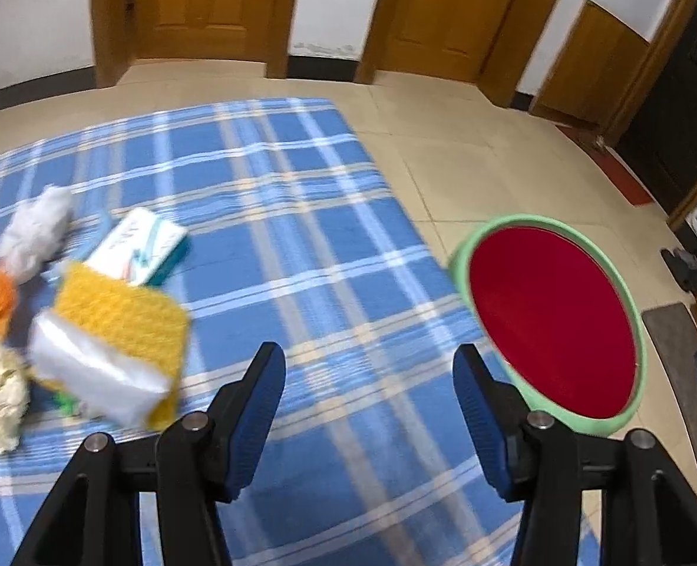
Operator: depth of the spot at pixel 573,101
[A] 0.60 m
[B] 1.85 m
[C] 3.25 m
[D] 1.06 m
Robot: B
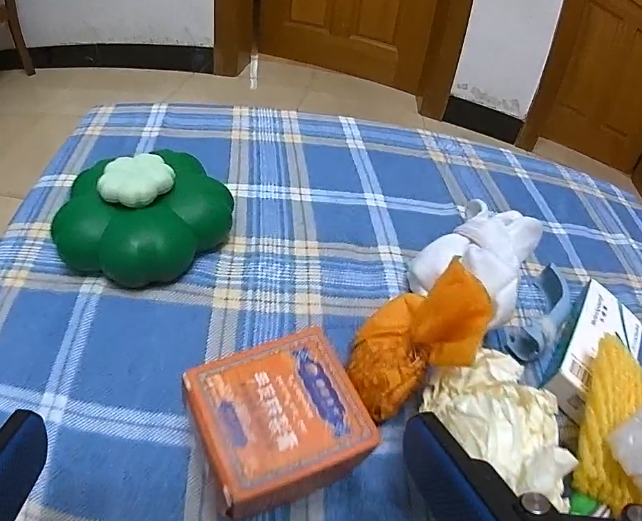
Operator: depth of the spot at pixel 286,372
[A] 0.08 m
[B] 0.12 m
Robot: B
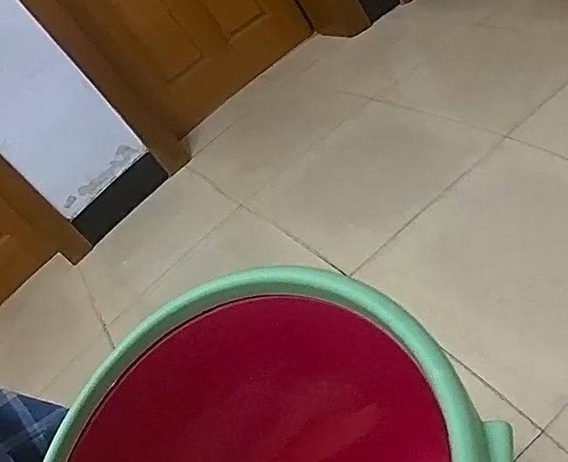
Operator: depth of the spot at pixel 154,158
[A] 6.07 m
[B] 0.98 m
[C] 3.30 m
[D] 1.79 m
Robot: D
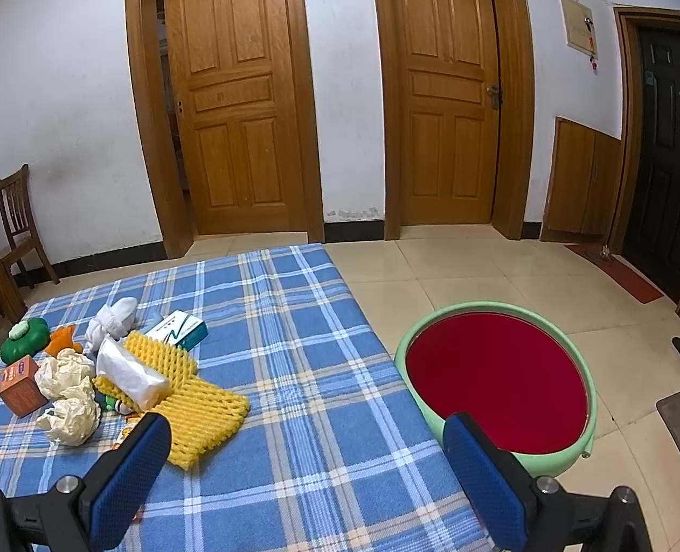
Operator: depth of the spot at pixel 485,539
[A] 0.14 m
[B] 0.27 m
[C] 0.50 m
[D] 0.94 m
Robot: A
